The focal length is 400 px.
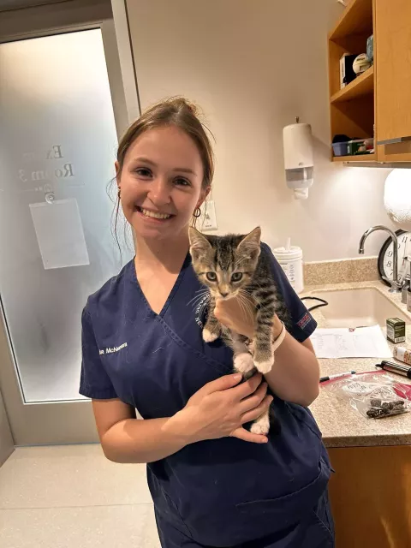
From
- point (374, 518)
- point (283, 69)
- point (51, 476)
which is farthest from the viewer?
point (51, 476)

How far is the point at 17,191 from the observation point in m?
2.42

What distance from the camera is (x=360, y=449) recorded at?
1094 millimetres

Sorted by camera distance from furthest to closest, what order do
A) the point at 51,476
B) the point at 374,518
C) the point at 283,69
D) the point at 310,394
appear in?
the point at 51,476
the point at 283,69
the point at 374,518
the point at 310,394

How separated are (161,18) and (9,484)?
9.16 ft

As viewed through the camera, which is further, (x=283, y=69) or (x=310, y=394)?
(x=283, y=69)

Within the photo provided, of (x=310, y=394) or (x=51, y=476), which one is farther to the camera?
(x=51, y=476)

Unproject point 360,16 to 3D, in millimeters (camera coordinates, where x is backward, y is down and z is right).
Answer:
(-1642, -1055, 634)

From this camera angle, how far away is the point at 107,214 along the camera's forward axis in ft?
8.05

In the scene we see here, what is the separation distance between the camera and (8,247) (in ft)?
8.20

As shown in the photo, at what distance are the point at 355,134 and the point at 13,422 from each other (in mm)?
2817

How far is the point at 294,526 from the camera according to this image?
901 millimetres

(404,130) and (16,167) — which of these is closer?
(404,130)

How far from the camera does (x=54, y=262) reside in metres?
2.52

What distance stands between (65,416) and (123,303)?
6.86 feet

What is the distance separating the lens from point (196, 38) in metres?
2.05

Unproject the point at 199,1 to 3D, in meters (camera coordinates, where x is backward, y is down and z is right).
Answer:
(-2.01, -1.37, -0.03)

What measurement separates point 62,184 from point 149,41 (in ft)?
3.08

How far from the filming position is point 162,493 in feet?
3.17

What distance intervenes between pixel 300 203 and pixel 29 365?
2.04 meters

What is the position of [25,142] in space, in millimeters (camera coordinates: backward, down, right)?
(-2361, -775, -1063)

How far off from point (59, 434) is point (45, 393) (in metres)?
0.30

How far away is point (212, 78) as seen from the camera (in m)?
2.09
